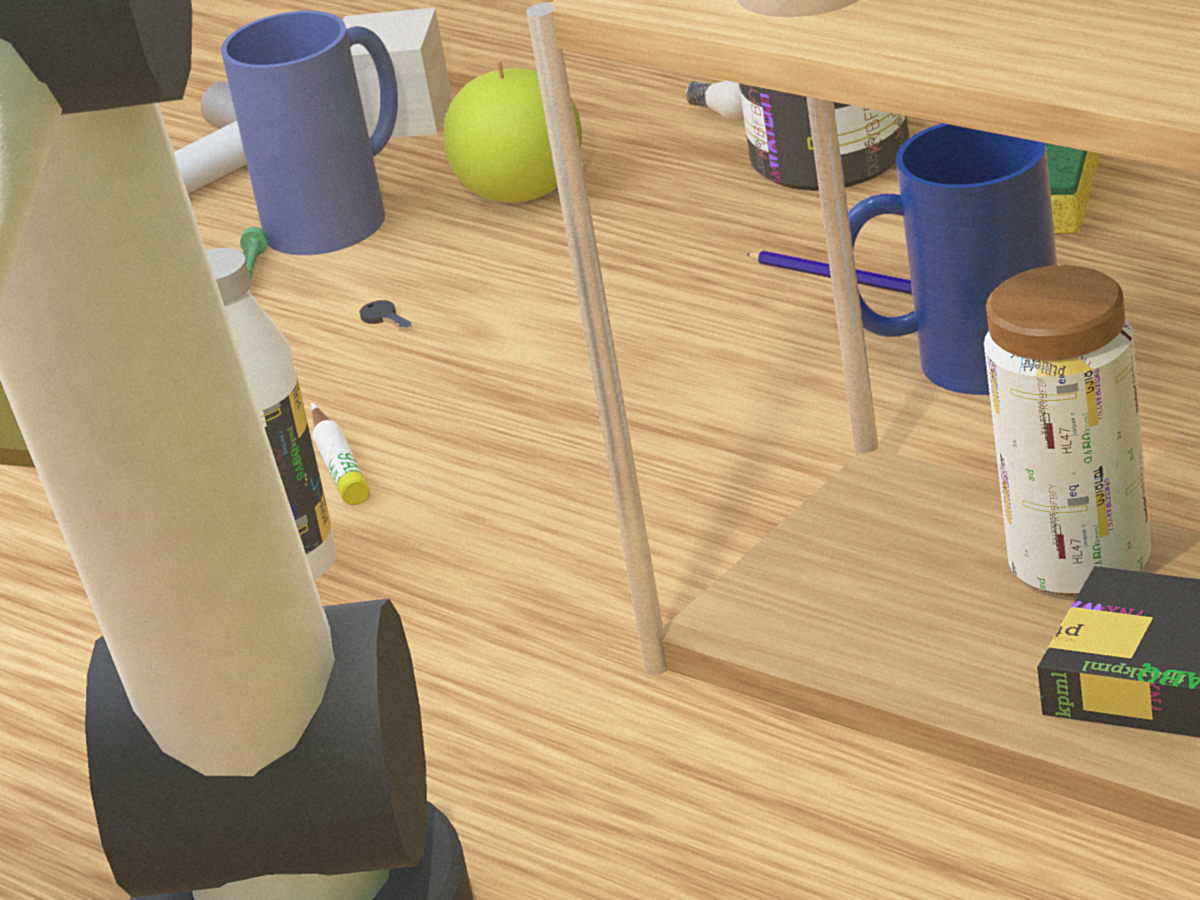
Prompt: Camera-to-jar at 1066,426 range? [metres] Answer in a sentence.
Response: Its depth is about 1.47 metres.

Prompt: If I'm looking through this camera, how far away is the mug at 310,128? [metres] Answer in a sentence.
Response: The camera is 1.89 metres from the mug at 310,128.

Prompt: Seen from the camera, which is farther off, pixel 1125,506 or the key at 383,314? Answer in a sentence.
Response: The more distant is the key at 383,314.

